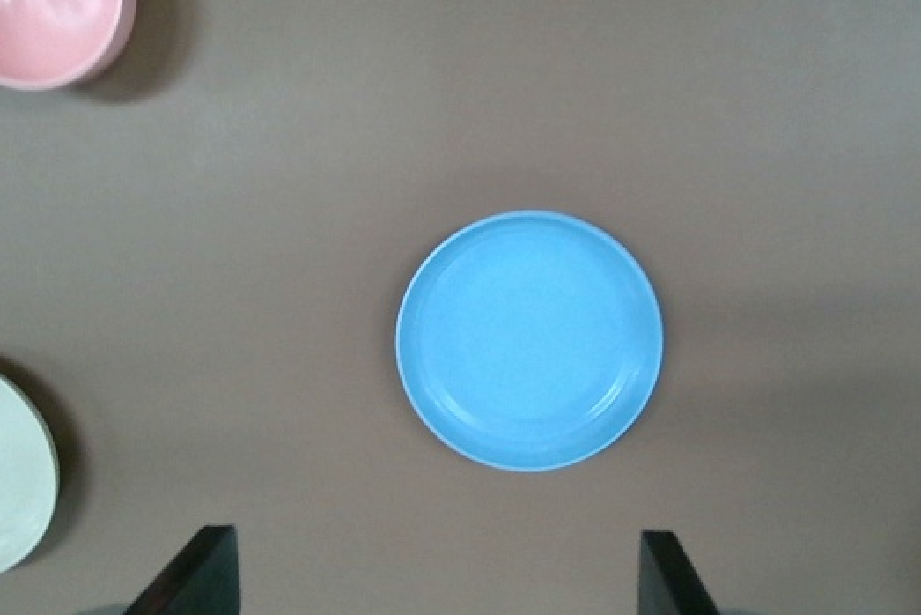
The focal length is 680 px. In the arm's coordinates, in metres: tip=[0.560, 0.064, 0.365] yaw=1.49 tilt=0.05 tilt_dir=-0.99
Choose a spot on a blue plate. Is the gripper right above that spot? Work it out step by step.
Blue plate: at (530, 321)
Spot straight below the gripper: (489, 307)
Gap right in the picture ≈ 0.032 m
Gap up in the picture ≈ -0.011 m
Picture right, in the arm's axes = (cos(yaw), sin(yaw)) = (cos(1.49), sin(1.49)) = (0.081, 0.997)
Picture up, in the arm's axes = (-sin(yaw), cos(yaw)) = (-0.997, 0.081)
Move = gap right * picture right + gap up * picture up = 0.032 * (0.081, 0.997) + (-0.011) * (-0.997, 0.081) = (0.014, 0.031) m
New position = tip + move = (0.560, 0.064) + (0.014, 0.031) = (0.574, 0.095) m
Length of the move = sqrt(0.014^2 + 0.031^2) = 0.034 m
Lined up (within 0.02 m)? 0.034 >= 0.02, so no
